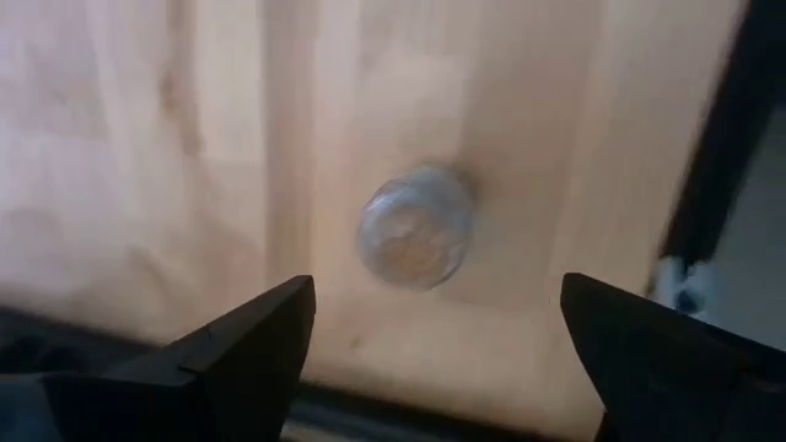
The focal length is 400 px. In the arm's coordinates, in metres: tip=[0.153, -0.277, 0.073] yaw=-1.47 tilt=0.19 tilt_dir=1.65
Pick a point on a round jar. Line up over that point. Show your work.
Round jar: pixel (416, 230)
Going straight down, the gripper lands at: (440, 260)
Gap right in the picture ≈ -0.007 m
Gap up in the picture ≈ 0.010 m
Picture right, in the arm's axes = (cos(yaw), sin(yaw)) = (cos(-1.47), sin(-1.47)) = (0.101, -0.995)
Picture up, in the arm's axes = (-sin(yaw), cos(yaw)) = (0.995, 0.101)
Move = gap right × picture right + gap up × picture up = -0.007 × (0.101, -0.995) + 0.010 × (0.995, 0.101) = (0.009, 0.008) m
New position = tip + move = (0.153, -0.277) + (0.009, 0.008) = (0.162, -0.269) m
Length of the move = √(0.009² + 0.008²) = 0.012 m
Lined up before moving (within 0.02 m)? 0.012 < 0.02, so yes
